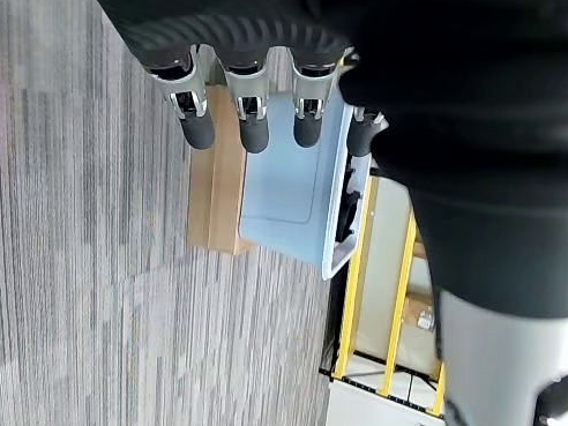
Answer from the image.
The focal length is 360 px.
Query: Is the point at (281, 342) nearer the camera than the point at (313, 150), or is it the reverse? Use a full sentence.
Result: Of the point at (313, 150) and the point at (281, 342), the one nearer the lens is the point at (313, 150).
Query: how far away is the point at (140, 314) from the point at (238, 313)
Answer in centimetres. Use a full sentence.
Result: Taking depth into account, the point at (238, 313) and the point at (140, 314) are 48.6 centimetres apart.
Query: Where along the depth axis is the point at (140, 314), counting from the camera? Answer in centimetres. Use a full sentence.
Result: The distance from the camera to the point at (140, 314) is 85.8 centimetres.
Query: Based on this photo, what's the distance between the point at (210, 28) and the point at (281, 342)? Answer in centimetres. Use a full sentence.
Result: The straight-line distance between the point at (210, 28) and the point at (281, 342) is 176.5 centimetres.
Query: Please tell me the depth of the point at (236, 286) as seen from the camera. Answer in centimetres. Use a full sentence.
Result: In this image, the depth of the point at (236, 286) is roughly 124.0 centimetres.
